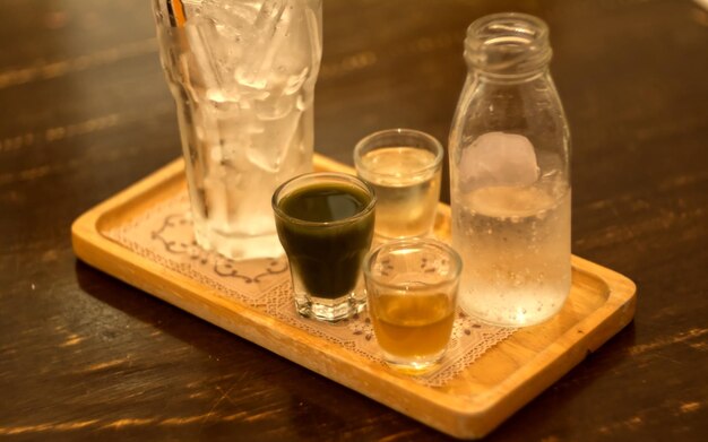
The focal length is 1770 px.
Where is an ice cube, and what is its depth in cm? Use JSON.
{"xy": [498, 162], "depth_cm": 77.6}
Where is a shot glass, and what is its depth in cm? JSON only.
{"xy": [326, 241], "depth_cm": 78.4}
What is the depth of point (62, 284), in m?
0.863
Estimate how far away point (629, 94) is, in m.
0.991
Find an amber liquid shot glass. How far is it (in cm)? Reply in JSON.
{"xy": [412, 301], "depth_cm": 76.0}
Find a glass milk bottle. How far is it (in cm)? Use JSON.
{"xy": [510, 176], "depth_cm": 78.0}
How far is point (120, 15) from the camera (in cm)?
112.5
